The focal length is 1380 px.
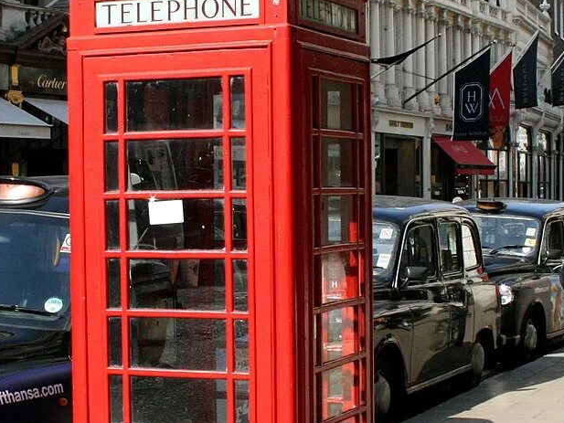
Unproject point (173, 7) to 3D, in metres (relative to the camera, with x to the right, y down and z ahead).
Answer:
(-0.40, -0.75, 5.12)

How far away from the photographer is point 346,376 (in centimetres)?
558

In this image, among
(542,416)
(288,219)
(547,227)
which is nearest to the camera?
(288,219)

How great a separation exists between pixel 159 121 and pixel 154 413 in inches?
43.1

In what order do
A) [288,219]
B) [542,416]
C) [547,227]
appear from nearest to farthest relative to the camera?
[288,219] → [542,416] → [547,227]

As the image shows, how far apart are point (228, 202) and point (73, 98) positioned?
0.77 meters

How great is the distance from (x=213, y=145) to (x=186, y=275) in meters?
0.49

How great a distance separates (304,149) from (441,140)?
50998 mm

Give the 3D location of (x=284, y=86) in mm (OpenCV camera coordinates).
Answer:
(9, -448, 4970)

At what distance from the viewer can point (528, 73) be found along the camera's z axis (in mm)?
38563

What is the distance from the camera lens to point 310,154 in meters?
5.13

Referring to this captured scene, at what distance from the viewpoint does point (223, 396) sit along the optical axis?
5.11 meters

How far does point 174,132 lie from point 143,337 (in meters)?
0.78

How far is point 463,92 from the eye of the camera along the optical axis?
120 ft

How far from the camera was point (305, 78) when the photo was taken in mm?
5123

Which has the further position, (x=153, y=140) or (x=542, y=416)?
(x=542, y=416)

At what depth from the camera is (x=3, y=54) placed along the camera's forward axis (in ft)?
99.8

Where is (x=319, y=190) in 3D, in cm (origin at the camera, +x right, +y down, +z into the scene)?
(14, -8, 524)

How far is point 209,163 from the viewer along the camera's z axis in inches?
200

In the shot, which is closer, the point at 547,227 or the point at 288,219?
the point at 288,219

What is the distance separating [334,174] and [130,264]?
90cm

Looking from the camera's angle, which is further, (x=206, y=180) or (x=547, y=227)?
(x=547, y=227)

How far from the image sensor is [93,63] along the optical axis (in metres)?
5.21
